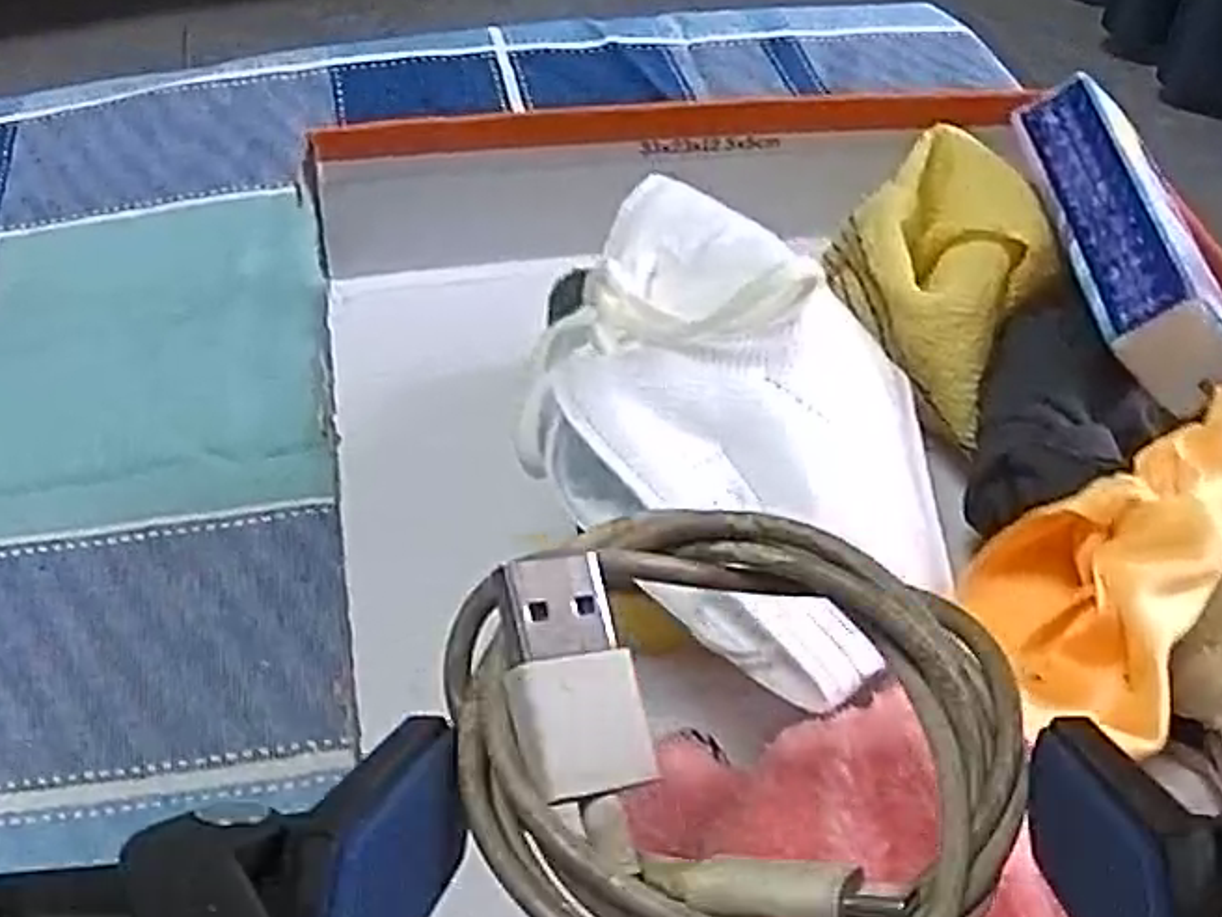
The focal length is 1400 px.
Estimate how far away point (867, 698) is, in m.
0.243
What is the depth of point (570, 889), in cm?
14.0
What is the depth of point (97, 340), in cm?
36.4
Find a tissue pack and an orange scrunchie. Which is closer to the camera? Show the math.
Tissue pack: at (1131, 261), depth ≈ 31.4 cm
Orange scrunchie: at (1113, 597), depth ≈ 24.3 cm
Compare the depths: 24.3 < 31.4
Answer: orange scrunchie
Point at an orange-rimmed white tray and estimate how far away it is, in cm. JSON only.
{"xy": [461, 205], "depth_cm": 37.8}
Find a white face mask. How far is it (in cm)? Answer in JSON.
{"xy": [740, 448], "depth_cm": 25.8}
